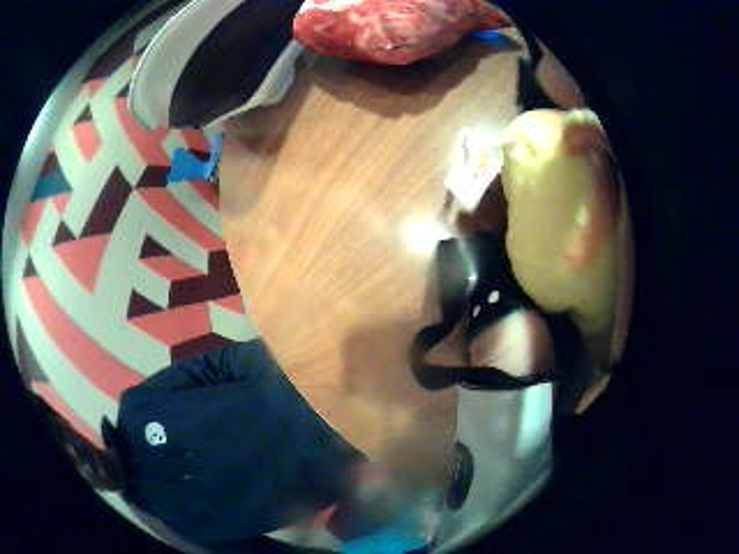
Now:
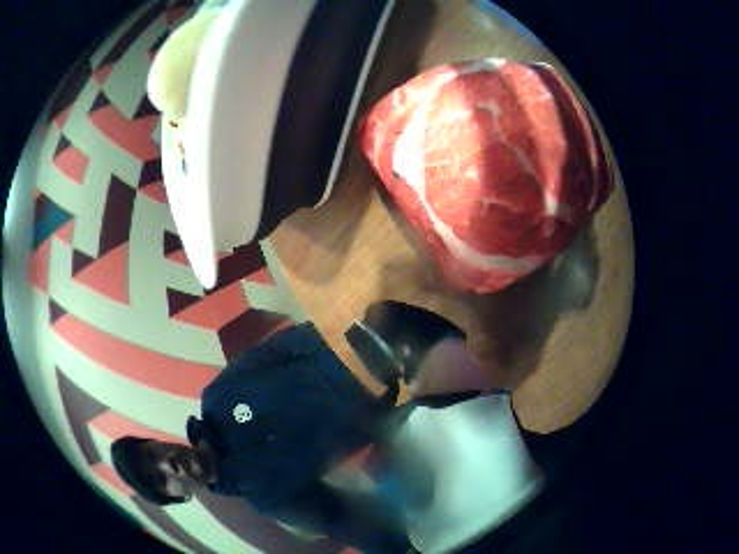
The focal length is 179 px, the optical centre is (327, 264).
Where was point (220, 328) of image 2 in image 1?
[174, 345]
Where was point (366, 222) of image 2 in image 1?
[302, 111]
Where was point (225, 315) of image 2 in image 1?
[182, 333]
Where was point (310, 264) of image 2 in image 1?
[246, 185]
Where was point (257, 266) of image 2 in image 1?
[229, 290]
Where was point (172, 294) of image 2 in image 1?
[135, 297]
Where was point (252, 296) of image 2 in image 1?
[217, 321]
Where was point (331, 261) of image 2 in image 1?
[264, 168]
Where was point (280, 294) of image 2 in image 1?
[247, 323]
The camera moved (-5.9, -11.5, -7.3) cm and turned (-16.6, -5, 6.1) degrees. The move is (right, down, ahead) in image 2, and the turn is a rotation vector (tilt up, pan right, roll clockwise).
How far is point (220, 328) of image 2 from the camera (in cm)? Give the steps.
Same point in image 1: (174, 345)
Lens distortion: too large to triangulate
Depth ≈ 101.9 cm
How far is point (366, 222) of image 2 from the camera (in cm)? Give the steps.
Same point in image 1: (302, 111)
Lens distortion: too large to triangulate
Depth ≈ 14.9 cm
